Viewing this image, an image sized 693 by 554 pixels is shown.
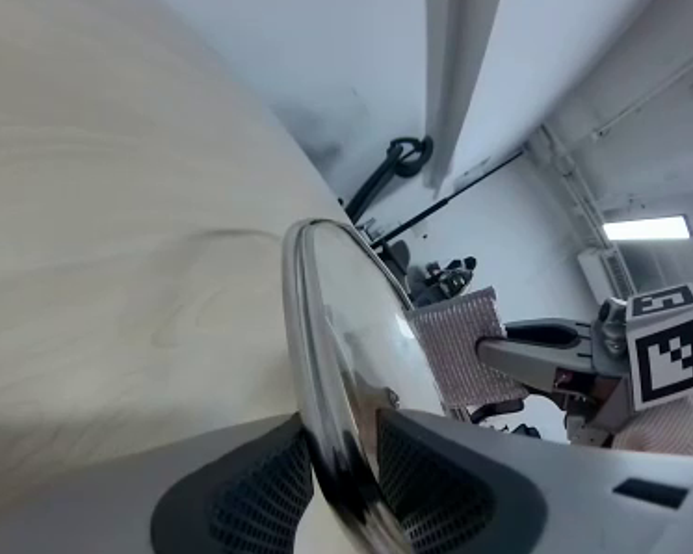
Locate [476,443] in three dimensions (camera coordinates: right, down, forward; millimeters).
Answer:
(39, 50, 73)

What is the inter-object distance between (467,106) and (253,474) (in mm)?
1642

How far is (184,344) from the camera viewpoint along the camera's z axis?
12.2 centimetres

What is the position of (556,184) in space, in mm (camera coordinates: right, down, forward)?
(2972, -1287, 3313)

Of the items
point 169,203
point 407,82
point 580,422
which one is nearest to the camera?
point 169,203

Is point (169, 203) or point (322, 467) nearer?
point (322, 467)

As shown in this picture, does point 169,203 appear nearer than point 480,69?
Yes

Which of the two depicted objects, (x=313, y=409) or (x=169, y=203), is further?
(x=169, y=203)

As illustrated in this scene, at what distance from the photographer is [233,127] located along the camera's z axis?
329 millimetres

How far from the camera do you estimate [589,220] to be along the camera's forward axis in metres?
2.936

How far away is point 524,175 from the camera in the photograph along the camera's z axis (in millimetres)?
3498

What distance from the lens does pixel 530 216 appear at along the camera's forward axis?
11.490ft

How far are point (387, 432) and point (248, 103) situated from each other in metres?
0.561

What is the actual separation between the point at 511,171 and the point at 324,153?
11.346 ft

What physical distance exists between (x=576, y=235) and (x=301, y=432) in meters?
4.671

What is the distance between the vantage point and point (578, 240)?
3.325 meters

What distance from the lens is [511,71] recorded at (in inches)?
41.97

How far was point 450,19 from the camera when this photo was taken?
0.767 metres

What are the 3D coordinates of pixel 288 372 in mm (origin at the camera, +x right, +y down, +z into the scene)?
(-38, 64, 181)

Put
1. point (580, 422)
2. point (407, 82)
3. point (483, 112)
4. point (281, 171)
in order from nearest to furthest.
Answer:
point (580, 422), point (281, 171), point (407, 82), point (483, 112)

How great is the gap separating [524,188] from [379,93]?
11.359 ft

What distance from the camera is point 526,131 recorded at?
2.604m

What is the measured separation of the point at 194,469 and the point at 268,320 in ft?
0.429
